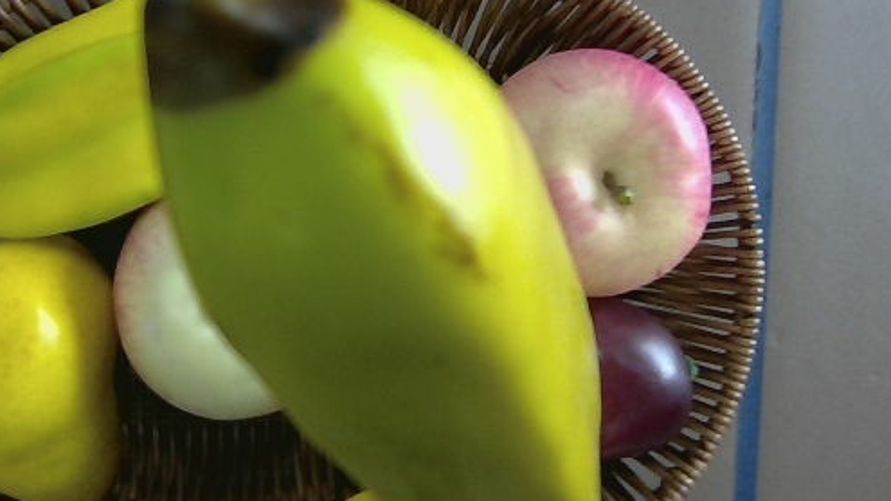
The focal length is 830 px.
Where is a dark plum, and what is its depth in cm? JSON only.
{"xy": [638, 375], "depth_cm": 27.1}
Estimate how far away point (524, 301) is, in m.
0.104
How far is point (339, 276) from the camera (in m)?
0.094
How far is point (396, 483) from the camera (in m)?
0.110
